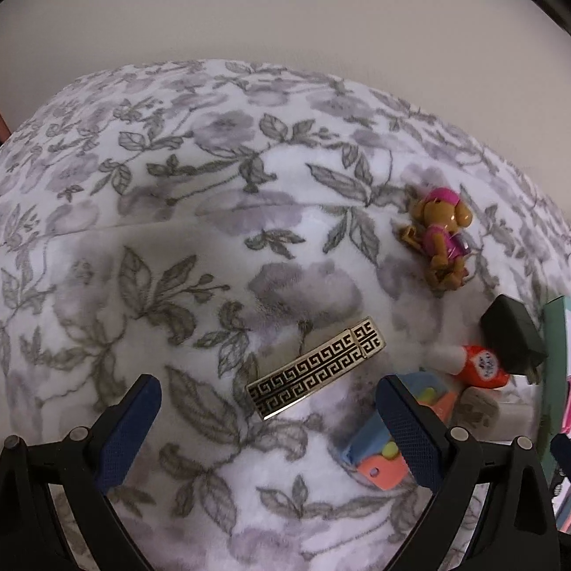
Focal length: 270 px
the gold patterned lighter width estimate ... 2.0 centimeters
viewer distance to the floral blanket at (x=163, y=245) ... 16.9 centimeters
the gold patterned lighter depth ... 13.5 centimeters
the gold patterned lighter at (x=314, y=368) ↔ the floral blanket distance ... 12.3 centimeters
